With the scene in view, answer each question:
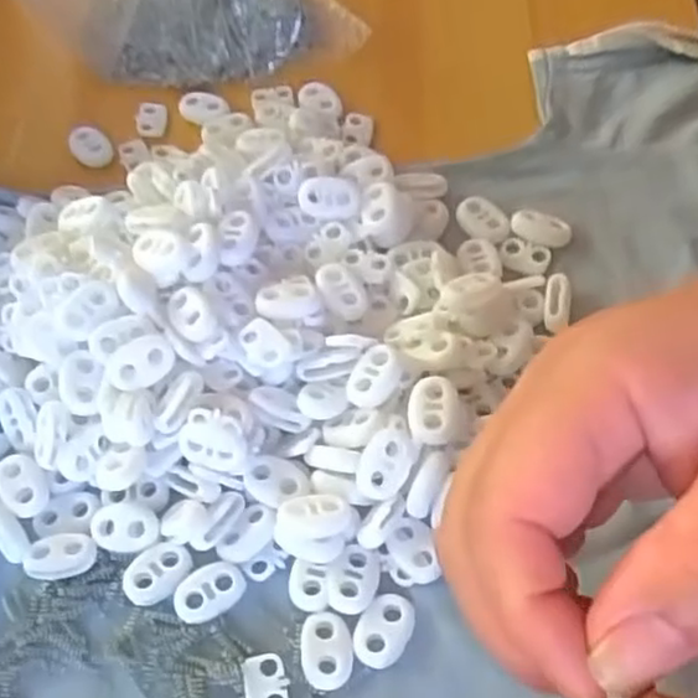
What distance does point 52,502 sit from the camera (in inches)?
9.96

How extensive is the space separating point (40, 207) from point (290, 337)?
11.2 cm

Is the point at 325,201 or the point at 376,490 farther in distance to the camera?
the point at 325,201

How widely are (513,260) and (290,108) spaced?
0.394ft

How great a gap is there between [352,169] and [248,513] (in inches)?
5.52

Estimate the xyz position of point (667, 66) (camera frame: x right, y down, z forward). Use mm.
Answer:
(132, -116, 353)

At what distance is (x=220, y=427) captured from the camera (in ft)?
0.797

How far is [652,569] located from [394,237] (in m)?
0.174

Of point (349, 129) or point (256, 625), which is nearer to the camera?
point (256, 625)

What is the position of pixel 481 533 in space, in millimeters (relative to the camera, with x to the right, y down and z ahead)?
(26, 36, 155)

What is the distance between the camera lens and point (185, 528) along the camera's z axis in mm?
238

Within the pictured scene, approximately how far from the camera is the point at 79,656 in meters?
0.229

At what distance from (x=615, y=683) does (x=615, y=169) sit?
23.0 centimetres

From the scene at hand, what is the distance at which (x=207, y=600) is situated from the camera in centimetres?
23.2

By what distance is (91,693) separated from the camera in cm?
22.3

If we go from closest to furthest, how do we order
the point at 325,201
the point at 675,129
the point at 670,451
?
the point at 670,451 < the point at 325,201 < the point at 675,129

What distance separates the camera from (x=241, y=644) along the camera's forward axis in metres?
0.229

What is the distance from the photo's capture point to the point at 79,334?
260mm

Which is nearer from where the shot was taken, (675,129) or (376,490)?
(376,490)

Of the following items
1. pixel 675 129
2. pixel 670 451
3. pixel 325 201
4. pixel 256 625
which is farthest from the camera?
pixel 675 129

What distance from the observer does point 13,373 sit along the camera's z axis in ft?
0.875

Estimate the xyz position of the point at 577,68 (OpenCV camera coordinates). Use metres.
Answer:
(0.094, -0.115, 0.351)

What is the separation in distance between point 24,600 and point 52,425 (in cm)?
5.6
